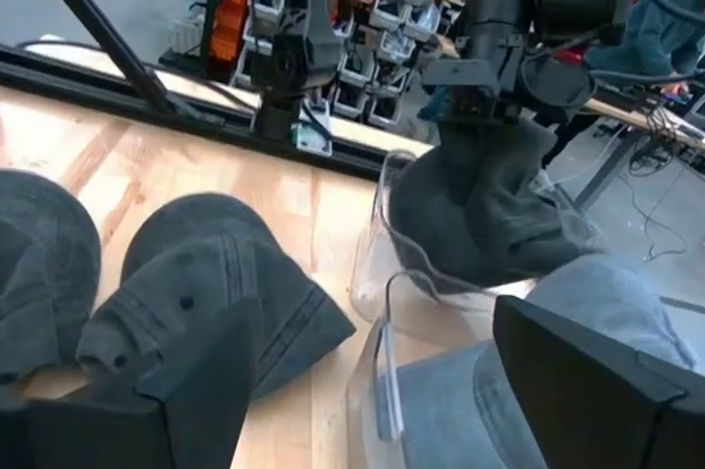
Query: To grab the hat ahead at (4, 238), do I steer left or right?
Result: left
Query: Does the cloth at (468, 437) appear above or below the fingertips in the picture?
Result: below
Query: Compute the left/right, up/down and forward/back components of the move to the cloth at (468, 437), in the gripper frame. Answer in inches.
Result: 2.8 inches to the right, 5.7 inches down, 4.0 inches forward
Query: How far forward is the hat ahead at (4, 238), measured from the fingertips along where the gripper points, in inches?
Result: 6.2 inches
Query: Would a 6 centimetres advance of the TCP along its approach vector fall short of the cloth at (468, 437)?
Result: yes
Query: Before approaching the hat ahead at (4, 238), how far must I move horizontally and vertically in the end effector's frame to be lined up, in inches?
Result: 8.7 inches to the left, 1.5 inches down
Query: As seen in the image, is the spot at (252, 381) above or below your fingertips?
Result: below
